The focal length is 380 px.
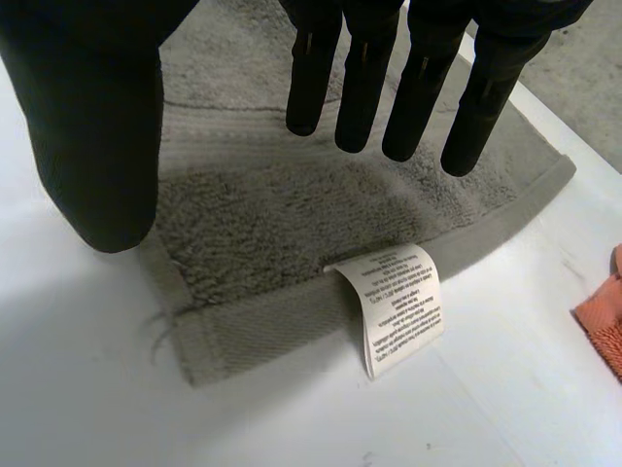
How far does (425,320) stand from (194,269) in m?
0.088

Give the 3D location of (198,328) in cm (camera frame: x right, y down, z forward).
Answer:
(-3.2, 2.9, 11.3)

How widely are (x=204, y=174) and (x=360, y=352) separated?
3.38 inches

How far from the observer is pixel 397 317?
0.140 meters

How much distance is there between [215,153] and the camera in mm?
153

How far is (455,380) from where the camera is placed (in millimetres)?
143

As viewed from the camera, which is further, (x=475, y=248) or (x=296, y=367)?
(x=475, y=248)

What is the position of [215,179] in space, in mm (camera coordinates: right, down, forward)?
(-35, -19, 145)

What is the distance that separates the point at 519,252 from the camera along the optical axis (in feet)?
0.723

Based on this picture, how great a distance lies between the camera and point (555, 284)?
0.218 meters

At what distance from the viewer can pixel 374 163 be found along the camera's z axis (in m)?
0.199

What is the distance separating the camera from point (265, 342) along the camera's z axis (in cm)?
12.0

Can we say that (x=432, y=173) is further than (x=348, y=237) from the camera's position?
Yes

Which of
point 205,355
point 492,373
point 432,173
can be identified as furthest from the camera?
point 432,173

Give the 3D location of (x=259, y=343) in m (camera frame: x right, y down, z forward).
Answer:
(-0.015, 0.035, 0.119)

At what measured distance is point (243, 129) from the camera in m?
0.167

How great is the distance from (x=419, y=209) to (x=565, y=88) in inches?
19.00

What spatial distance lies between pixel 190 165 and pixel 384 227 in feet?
0.289

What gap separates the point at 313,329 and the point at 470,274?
0.096 metres

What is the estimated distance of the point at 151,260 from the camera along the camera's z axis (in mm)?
119

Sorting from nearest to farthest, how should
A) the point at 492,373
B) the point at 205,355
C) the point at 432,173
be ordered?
the point at 205,355 → the point at 492,373 → the point at 432,173

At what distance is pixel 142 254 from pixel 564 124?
0.595 meters

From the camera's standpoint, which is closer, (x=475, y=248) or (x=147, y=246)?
(x=147, y=246)
